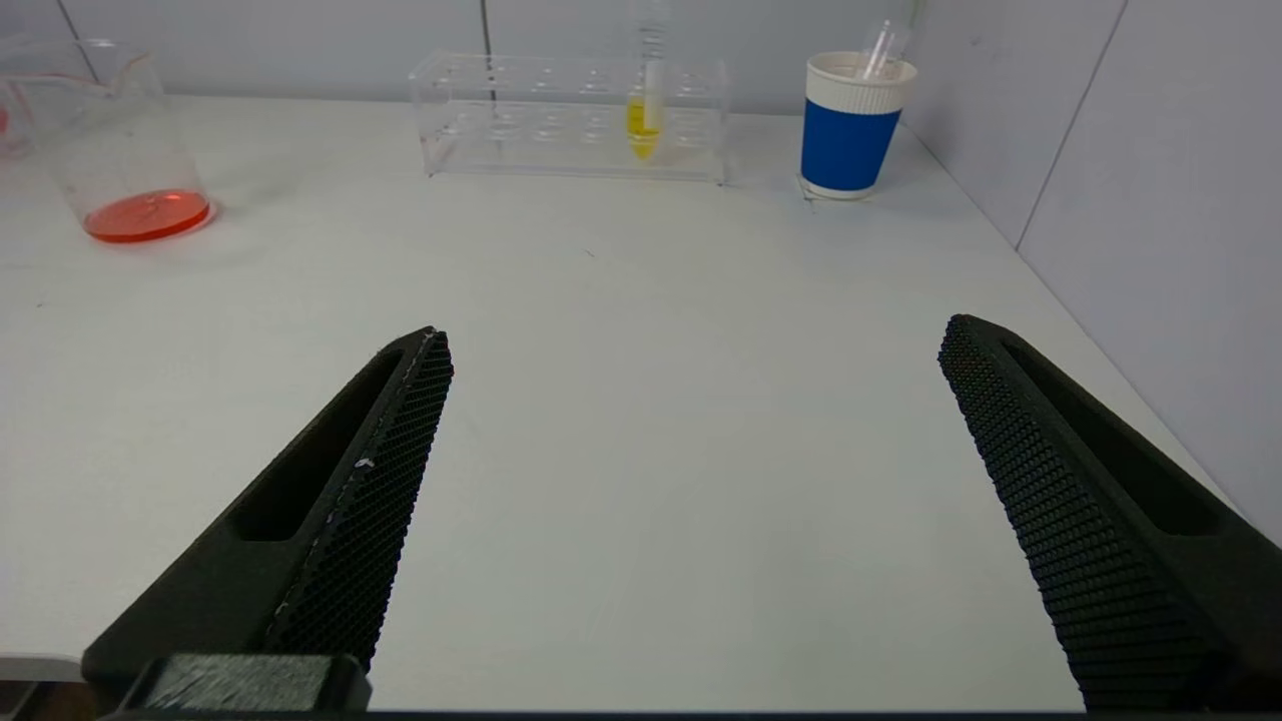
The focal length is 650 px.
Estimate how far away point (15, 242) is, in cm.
41.3
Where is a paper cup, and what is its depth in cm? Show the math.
Pixel: (852, 103)
Edges: (836, 198), (860, 78)
Size in the image = √((860 − 836)² + (198 − 78)²) = 122 px
Physical size ≈ 8.8 cm
Distance from the camera = focal length × physical size / size in the image = 650 × 8.8 / 122 = 46.9 cm
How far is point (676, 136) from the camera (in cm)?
52.4
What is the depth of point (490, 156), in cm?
52.5
